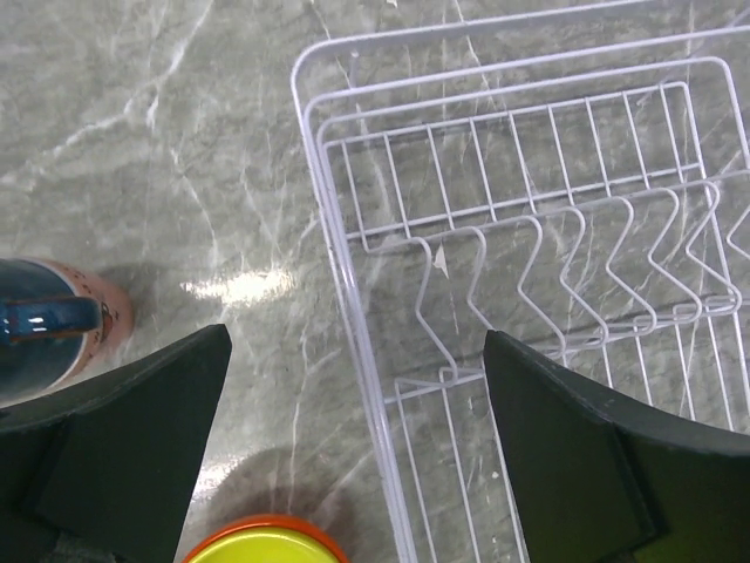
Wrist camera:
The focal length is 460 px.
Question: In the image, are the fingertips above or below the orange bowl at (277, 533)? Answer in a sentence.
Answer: In the image, the fingertips are above the orange bowl at (277, 533).

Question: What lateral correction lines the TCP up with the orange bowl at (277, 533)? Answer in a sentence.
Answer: Centering the tool tip on the orange bowl at (277, 533) calls for a sideways translation of 4.7 centimeters to the left.

